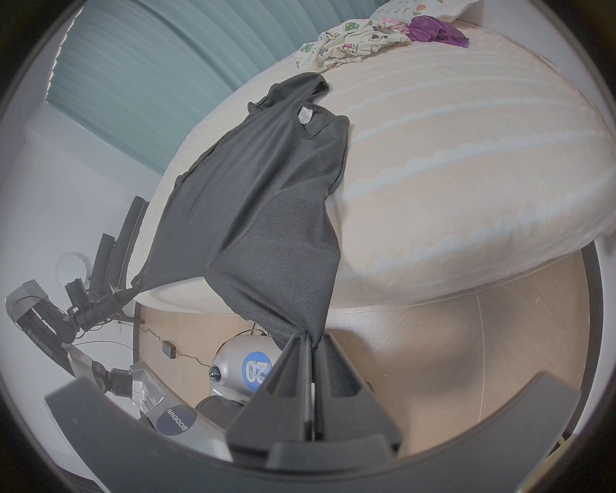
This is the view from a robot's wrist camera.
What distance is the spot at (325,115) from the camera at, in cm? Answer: Estimated at 20.9 cm.
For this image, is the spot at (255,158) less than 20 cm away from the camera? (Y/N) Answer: N
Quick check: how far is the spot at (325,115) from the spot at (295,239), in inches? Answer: 8.2 in
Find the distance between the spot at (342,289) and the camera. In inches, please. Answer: Estimated at 6.3 in.
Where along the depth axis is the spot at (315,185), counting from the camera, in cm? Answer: 14.4 cm.
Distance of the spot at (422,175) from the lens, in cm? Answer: It's roughly 12.1 cm from the lens.
